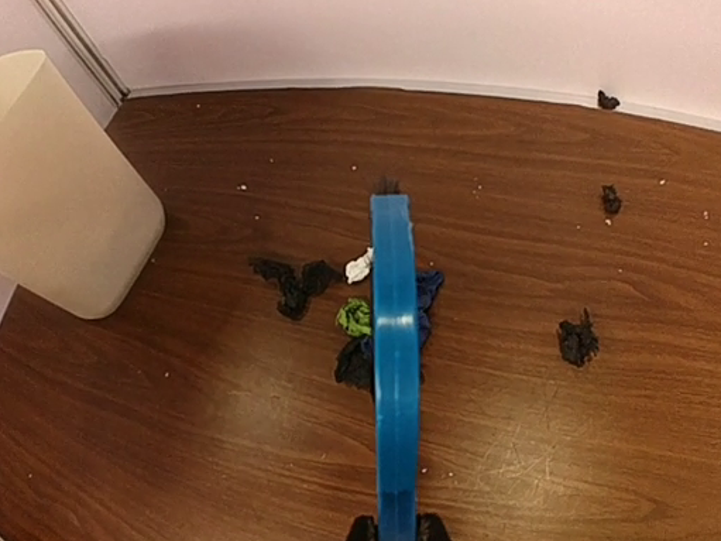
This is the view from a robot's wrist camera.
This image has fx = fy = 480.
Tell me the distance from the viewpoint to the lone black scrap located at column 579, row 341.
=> 37.0 centimetres
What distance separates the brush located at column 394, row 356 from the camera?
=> 8.0 centimetres
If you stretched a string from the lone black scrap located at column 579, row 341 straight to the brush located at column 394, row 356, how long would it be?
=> 34.3 centimetres
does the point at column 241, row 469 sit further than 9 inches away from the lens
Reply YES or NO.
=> YES
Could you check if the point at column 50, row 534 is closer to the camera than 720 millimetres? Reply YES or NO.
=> YES
